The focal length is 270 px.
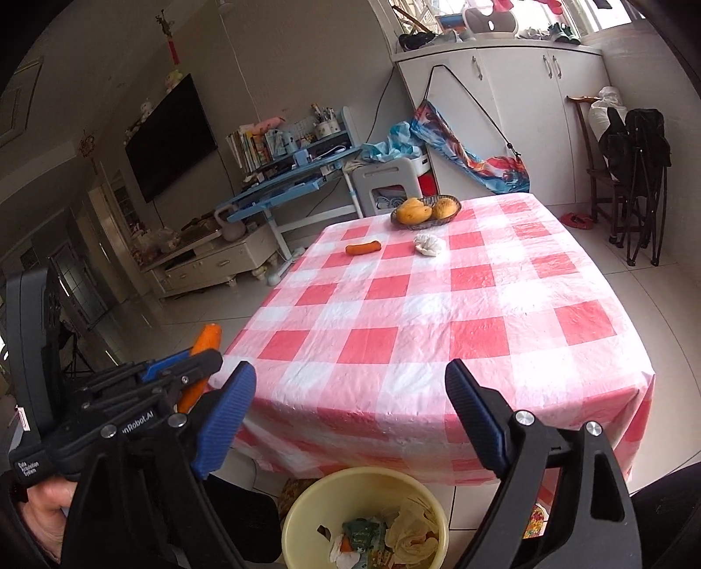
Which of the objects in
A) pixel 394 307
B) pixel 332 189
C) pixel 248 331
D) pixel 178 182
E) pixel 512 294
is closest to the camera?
pixel 512 294

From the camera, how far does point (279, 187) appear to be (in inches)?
46.96

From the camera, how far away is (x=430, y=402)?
0.194m

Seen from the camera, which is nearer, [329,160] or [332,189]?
[329,160]

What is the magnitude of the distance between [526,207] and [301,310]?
0.448 meters

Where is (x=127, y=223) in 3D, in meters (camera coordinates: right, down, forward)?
(-2.773, -0.885, 2.419)

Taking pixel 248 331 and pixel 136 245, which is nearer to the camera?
pixel 248 331

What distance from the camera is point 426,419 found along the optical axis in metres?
0.186

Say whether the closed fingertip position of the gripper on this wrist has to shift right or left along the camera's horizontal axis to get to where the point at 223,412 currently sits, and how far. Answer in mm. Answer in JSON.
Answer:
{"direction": "left", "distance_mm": 45}

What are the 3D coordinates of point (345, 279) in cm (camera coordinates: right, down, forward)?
(-0.7, -2.3, 42.0)

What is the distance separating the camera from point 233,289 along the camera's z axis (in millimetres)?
1806

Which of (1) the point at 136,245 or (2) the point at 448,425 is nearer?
(2) the point at 448,425

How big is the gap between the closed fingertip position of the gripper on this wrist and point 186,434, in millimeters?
83

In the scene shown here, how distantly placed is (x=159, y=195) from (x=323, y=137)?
6.131 ft

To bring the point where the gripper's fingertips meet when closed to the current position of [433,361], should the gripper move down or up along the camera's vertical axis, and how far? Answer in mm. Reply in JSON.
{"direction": "down", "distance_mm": 24}

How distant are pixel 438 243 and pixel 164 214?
278.5 cm

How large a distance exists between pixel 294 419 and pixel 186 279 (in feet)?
7.249

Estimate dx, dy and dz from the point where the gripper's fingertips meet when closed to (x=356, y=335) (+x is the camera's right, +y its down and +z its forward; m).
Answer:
(0.006, 0.010, 0.170)

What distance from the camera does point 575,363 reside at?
158 mm

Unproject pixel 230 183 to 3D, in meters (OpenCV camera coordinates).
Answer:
(-0.913, -0.847, 1.792)

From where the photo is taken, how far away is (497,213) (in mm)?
435

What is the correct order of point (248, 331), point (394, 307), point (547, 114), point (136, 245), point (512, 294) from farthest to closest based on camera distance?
point (136, 245)
point (547, 114)
point (248, 331)
point (394, 307)
point (512, 294)

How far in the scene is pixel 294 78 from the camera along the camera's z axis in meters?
1.232

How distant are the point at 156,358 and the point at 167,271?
984 mm

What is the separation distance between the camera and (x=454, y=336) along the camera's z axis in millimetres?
245

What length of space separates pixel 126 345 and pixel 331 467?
8.403 ft

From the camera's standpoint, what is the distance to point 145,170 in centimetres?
181.5
